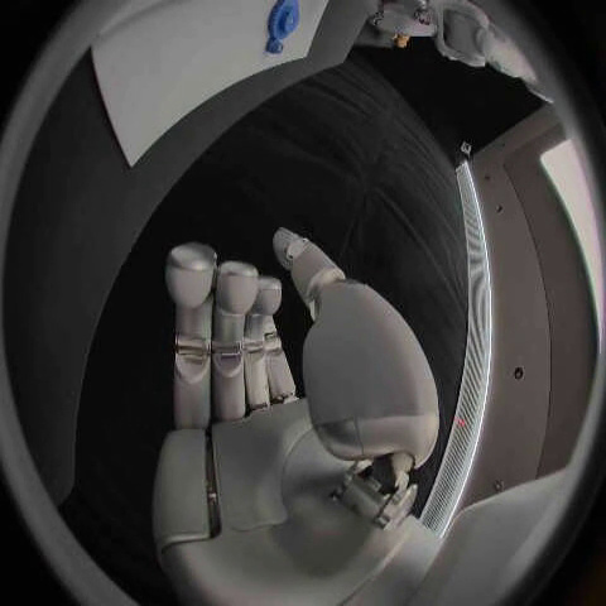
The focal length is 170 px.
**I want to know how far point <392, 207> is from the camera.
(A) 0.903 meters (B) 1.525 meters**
A

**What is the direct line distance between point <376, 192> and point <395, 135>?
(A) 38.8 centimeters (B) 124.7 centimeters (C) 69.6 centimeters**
C

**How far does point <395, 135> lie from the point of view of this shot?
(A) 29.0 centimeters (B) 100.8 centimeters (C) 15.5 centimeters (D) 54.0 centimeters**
B

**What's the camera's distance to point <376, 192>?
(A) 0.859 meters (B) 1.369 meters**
A

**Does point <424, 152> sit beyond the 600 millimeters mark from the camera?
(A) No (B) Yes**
B

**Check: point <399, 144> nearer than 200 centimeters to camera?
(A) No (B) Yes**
B

